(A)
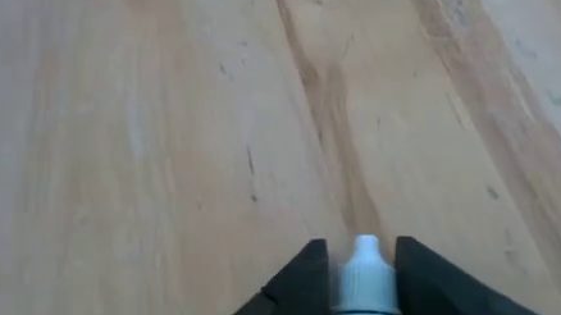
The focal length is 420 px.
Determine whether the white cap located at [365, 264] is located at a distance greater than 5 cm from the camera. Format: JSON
{"result": true}
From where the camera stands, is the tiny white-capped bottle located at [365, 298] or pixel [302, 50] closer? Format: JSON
{"result": "tiny white-capped bottle located at [365, 298]"}
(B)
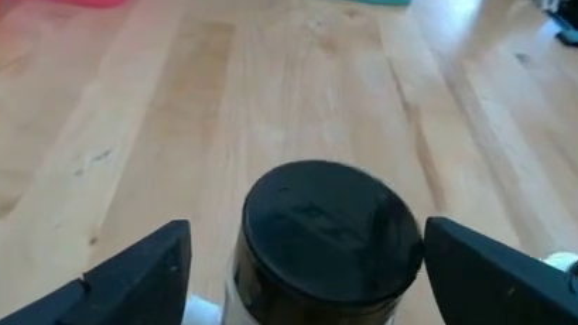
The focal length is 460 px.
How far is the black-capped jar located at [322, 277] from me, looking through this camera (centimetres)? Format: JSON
{"result_cm": 9.1}
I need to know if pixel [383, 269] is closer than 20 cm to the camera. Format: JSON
{"result": true}
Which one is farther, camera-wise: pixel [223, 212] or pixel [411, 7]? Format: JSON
{"result": "pixel [411, 7]"}
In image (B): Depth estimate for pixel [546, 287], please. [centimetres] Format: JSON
{"result_cm": 7.3}
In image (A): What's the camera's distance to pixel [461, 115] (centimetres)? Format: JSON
{"result_cm": 10.2}
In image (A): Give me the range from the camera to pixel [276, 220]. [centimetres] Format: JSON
{"result_cm": 9.8}
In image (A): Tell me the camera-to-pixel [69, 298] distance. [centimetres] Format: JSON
{"result_cm": 9.8}
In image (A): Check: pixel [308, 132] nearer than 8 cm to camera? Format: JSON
{"result": false}
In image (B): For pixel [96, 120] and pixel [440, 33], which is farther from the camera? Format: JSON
{"result": "pixel [440, 33]"}
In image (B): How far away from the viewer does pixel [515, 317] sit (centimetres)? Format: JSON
{"result_cm": 7.6}
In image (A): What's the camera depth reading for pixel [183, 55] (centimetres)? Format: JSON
{"result_cm": 12.2}
